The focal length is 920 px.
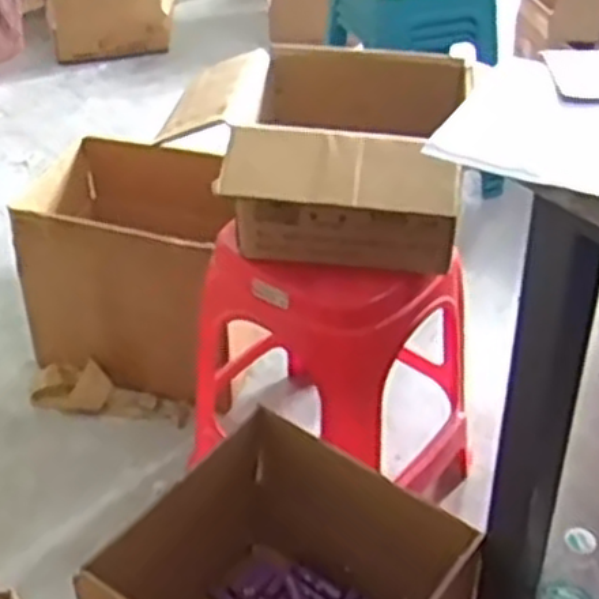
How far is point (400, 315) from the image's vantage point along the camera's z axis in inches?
49.73

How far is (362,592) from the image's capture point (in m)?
1.355

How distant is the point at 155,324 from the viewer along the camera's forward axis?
1666 mm

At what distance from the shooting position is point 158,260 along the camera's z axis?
5.146 ft

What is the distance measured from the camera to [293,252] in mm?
1228

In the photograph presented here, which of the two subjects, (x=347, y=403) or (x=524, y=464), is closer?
(x=524, y=464)

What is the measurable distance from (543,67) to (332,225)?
388 millimetres

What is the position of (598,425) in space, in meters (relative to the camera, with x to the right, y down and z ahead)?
(0.517, 0.214, 1.655)

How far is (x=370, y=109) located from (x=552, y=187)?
2.326 ft

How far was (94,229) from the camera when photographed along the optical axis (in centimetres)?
155.1

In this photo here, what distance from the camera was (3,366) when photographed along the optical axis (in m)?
1.838

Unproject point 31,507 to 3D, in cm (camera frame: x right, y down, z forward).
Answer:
(-44.1, 33.7, 152.6)

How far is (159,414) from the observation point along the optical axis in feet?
5.673

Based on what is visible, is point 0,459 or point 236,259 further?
point 0,459

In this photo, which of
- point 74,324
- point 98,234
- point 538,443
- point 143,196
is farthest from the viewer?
point 143,196

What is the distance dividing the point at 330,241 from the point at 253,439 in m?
0.316

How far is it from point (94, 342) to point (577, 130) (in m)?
1.177

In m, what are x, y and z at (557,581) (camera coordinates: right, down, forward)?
(0.303, 0.331, 1.142)

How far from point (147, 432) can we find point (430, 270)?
700mm

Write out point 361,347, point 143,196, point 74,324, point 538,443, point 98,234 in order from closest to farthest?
point 538,443, point 361,347, point 98,234, point 74,324, point 143,196

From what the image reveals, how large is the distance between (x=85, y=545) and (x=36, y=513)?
3.75 inches

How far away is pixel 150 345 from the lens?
1.702 m

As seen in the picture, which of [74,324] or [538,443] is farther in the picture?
[74,324]
